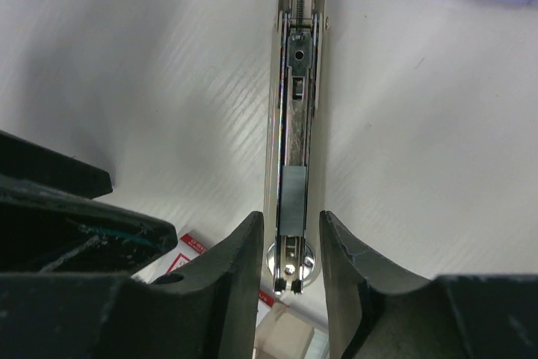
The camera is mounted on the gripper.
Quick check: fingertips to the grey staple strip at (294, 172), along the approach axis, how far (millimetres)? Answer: Approx. 22 mm
